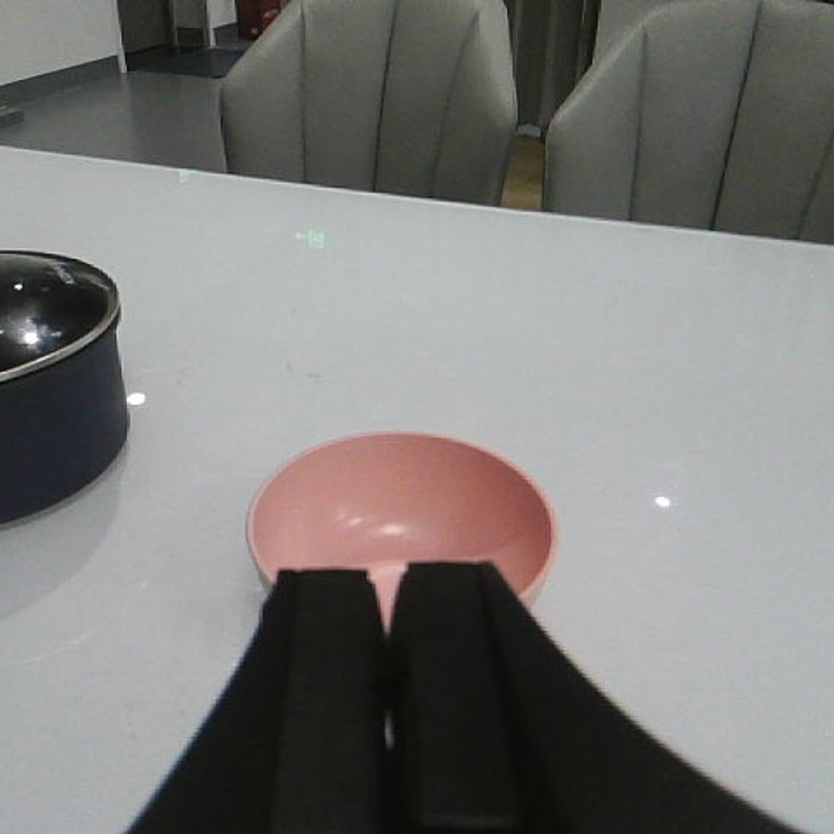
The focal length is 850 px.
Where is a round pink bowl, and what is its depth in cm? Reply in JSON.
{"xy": [365, 503], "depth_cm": 42.0}
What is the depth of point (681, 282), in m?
0.731
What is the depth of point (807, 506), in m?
0.472
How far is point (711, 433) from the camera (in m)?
0.533
